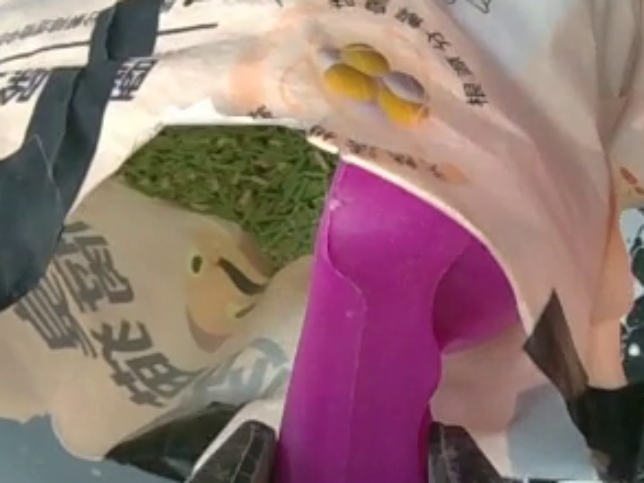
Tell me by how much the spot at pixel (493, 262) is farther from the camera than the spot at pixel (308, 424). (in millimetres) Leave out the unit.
35
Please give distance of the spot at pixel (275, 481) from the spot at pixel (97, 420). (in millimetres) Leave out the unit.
101
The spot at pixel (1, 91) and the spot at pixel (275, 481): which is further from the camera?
spot at pixel (1, 91)
